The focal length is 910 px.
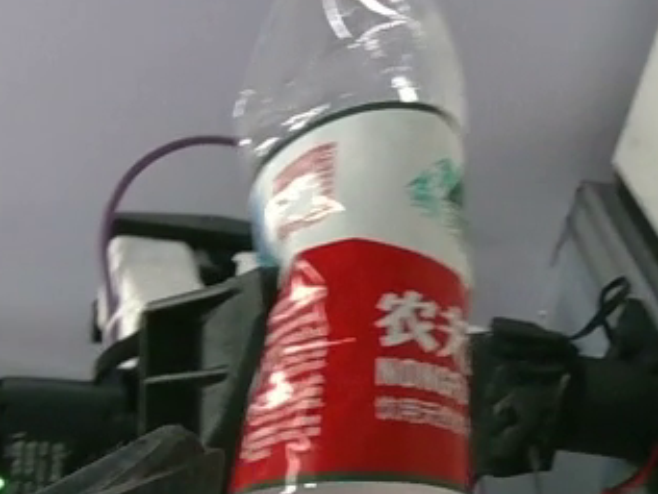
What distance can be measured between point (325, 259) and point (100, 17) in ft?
1.941

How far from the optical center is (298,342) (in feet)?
0.629

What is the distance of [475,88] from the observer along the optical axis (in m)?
0.764

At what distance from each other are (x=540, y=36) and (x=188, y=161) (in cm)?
30.8

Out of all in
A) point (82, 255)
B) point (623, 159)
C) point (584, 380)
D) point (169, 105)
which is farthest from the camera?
point (82, 255)

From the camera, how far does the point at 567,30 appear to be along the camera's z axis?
0.739 meters

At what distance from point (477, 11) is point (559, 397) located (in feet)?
1.159

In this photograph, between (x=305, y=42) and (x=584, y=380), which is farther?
(x=584, y=380)

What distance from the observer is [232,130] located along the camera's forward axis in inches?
30.65

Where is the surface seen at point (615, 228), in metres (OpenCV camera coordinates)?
(0.231, -0.016, 0.708)

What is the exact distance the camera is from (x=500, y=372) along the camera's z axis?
19.98 inches

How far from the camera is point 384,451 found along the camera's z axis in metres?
0.174

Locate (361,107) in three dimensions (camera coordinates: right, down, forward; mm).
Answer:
(9, -33, 224)

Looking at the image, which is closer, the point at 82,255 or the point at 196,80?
the point at 196,80

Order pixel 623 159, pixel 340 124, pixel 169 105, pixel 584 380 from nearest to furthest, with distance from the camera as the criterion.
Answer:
1. pixel 340 124
2. pixel 584 380
3. pixel 623 159
4. pixel 169 105

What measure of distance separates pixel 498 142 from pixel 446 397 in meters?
0.625

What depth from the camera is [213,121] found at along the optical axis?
2.543ft

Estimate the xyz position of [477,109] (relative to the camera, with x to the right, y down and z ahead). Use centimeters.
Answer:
(12.8, -11.6, 77.1)

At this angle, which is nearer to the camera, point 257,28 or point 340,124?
point 340,124

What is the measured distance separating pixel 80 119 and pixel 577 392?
1.524ft

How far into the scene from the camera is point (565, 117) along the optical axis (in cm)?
77.2

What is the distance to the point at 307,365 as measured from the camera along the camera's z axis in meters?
0.187

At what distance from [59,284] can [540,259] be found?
17.07 inches
